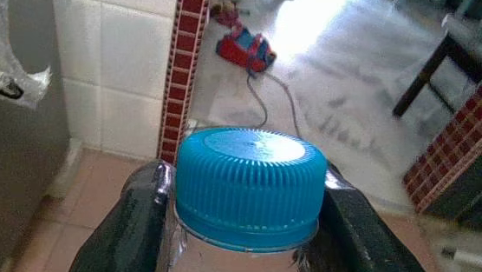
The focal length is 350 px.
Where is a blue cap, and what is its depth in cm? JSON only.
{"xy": [250, 185], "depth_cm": 6.1}
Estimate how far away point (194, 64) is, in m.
0.872
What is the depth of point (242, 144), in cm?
7.0
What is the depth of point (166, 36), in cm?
83.3
